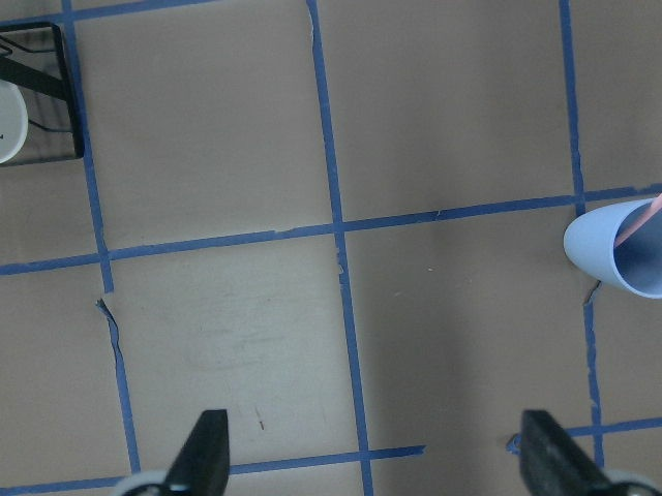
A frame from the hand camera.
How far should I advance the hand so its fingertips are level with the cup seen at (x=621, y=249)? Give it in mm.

About 315 mm.

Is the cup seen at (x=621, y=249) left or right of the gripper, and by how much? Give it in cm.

27.1 cm to the right.

